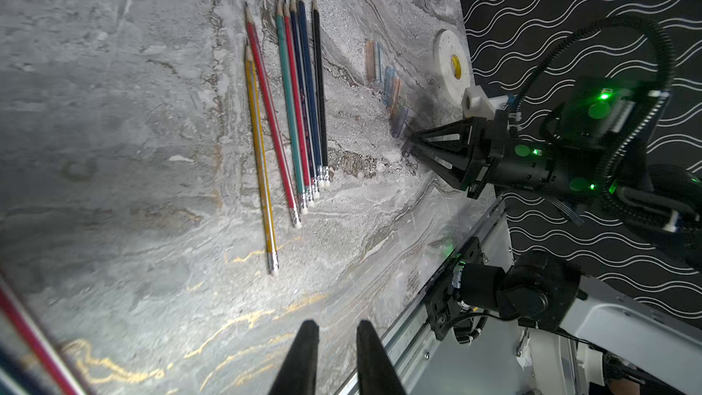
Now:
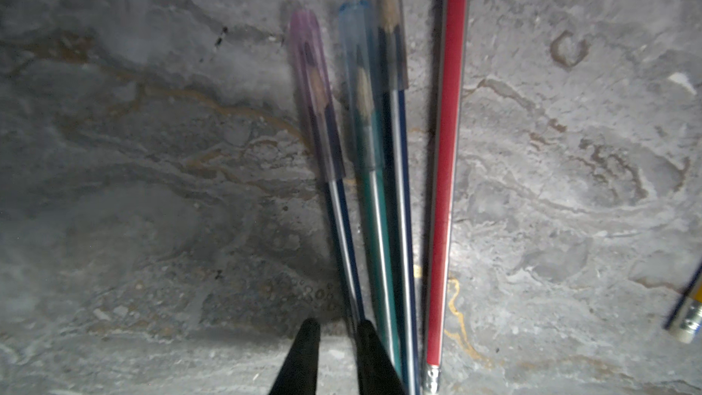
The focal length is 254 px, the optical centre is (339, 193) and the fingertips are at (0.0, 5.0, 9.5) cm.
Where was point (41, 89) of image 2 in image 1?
out of view
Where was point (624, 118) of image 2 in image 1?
[153, 188]
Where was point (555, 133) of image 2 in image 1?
[105, 215]
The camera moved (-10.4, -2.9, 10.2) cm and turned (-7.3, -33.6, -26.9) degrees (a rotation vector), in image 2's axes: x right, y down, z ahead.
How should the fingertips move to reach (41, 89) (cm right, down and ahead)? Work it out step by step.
In image 1: out of view, so can't triangulate
Depth ≈ 7.8 cm
Right of the camera ≈ -9.2 cm
Down from the camera ≈ -3.0 cm
Offset = (right, down, depth) − fingertips = (-9.2, -3.0, 7.8) − (0.0, 5.0, 9.5) = (-9.2, -8.0, -1.7) cm
If I closed now, would that point be between the fingertips? no
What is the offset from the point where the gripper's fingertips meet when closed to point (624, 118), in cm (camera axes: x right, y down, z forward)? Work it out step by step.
In image 1: (153, 188)
Lens distortion: small
Without the rotation = (153, 188) rotated by (7.3, 33.6, 26.9) degrees = (346, 121)
Parallax in x = 346 − 624 = -278 px
Pixels from centre = 346 − 339 = 7 px
Depth = (focal length × move right − pixels from centre × move ahead) ÷ parallax = (254 × (-10.4) − 7 × 10.2) ÷ (-278) = (-2641.6 − 71.4) ÷ (-278) = -2713 ÷ (-278) = 9.8 cm
Right of the camera ≈ 11.1 cm
Down from the camera ≈ -2.7 cm
Offset = (right, down, depth) − fingertips = (11.1, -2.7, 9.8) − (0.0, 5.0, 9.5) = (11.1, -7.7, 0.3) cm
If I closed now, would that point be between the fingertips? no
